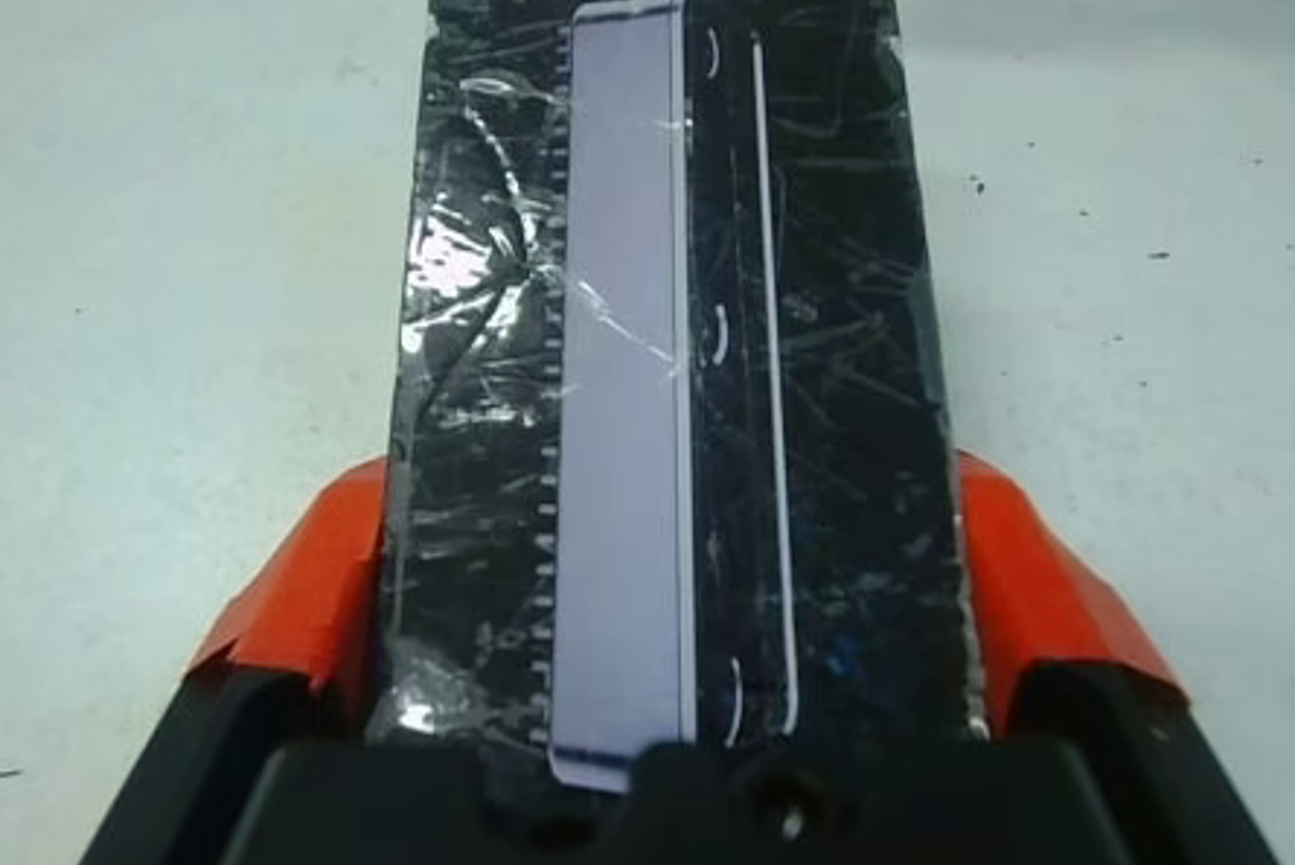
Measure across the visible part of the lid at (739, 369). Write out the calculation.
True span ~ 6.3 cm
Opposite edges: (400, 367), (938, 371)
Span in pixels = sqrt((938 - 400)**2 + (371 - 367)**2) = 538 px
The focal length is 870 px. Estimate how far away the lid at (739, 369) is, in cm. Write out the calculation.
Depth = focal length * true span / span in pixels = 870 * 6.3 / 538 = 10.2 cm
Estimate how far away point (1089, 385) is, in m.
0.148
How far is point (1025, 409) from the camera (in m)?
0.146
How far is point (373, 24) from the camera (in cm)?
18.3
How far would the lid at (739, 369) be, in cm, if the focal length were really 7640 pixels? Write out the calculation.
Depth = focal length * true span / span in pixels = 7640 * 6.3 / 538 = 89.5 cm
